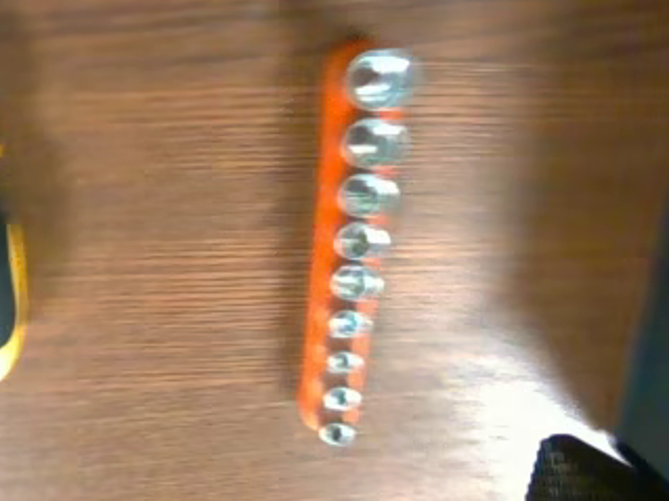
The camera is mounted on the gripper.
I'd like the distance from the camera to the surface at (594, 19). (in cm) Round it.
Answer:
22
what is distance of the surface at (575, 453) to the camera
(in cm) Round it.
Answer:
9
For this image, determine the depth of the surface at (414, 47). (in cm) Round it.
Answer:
20
